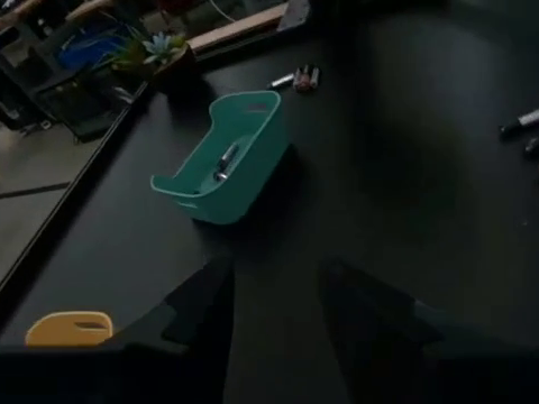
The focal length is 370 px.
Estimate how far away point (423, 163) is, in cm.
31.7
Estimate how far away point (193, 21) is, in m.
3.209
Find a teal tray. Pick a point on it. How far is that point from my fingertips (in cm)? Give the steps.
Where the fingertips would meet: at (275, 269), depth ≈ 11.0 cm
Teal tray: at (245, 129), depth ≈ 44.9 cm
Forward = object depth − fingertip depth = 44.9 − 11.0 = 33.9 cm
Right of the fingertips ≈ -0.6 cm
Down from the fingertips ≈ -11.3 cm
Total distance = √(forward² + right² + down²) = √(33.9² + (-0.6)² + (-11.3)²) = 35.7 cm
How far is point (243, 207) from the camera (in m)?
0.362
